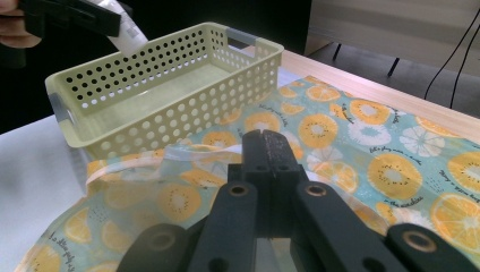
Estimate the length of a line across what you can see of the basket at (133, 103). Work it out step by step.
True size ≈ 28.3 cm
Edge pixels: (60, 127), (281, 51)
Size in pixels = sqrt((281 - 60)^2 + (127 - 51)^2) = 234 px
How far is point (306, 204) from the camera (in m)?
0.065
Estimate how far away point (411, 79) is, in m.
1.516
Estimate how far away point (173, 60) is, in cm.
46.4
